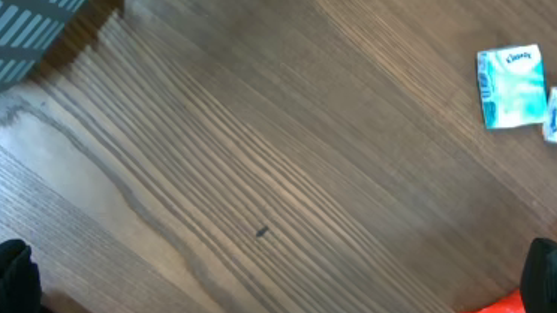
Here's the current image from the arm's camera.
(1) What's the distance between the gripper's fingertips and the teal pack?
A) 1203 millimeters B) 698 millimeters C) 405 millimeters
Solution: C
